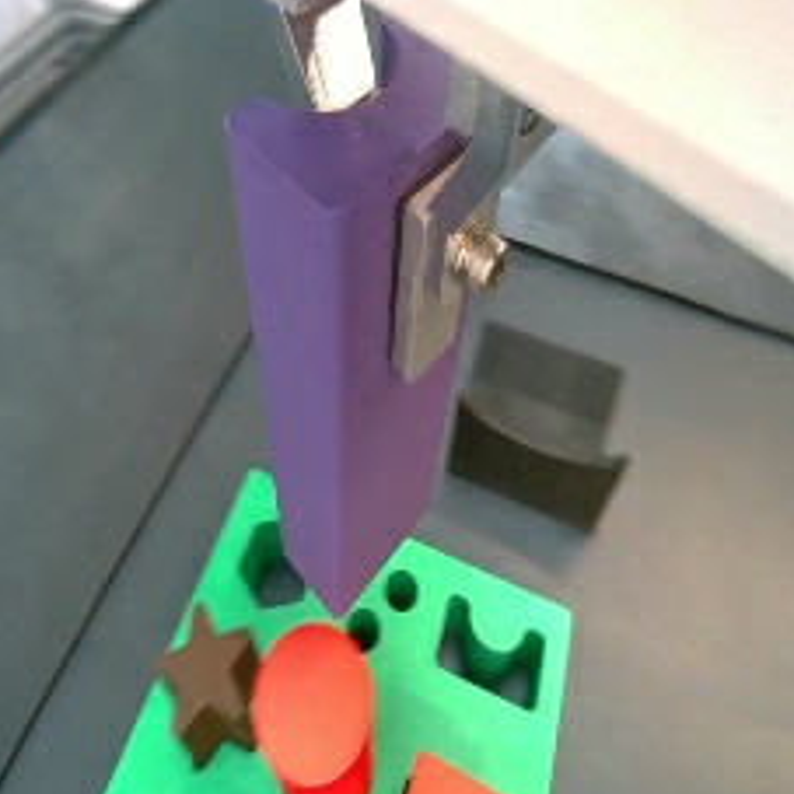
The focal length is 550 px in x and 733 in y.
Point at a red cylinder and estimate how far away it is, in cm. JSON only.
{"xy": [313, 711], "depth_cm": 22.7}
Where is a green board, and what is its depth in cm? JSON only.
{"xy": [491, 711], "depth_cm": 32.0}
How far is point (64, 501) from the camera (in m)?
0.395
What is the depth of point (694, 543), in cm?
41.9
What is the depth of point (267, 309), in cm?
16.0
